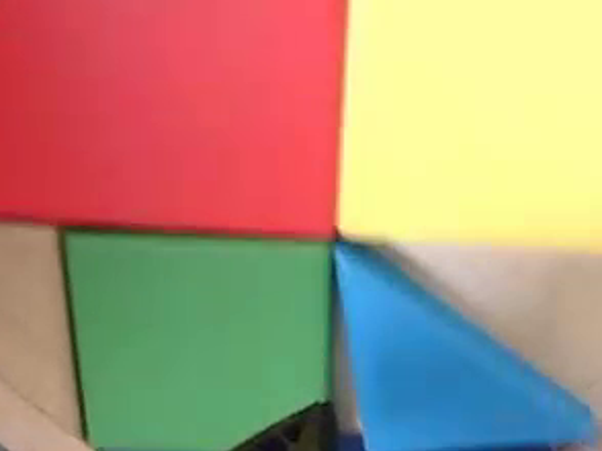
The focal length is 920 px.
**Tell me the distance from the viewpoint to the red triangle @ (148, 46).
[A] 11.7 centimetres
[B] 6.0 centimetres
[C] 3.1 centimetres**
A

**Tell me the distance from the viewpoint to the spot at pixel (173, 199).
[A] 102.5 centimetres
[B] 25.1 centimetres
[C] 50.8 centimetres
[D] 12.4 centimetres**
D

**Tell me the distance from the viewpoint to the spot at pixel (453, 101).
[A] 11.5 centimetres
[B] 16.5 centimetres
[C] 23.6 centimetres**
A

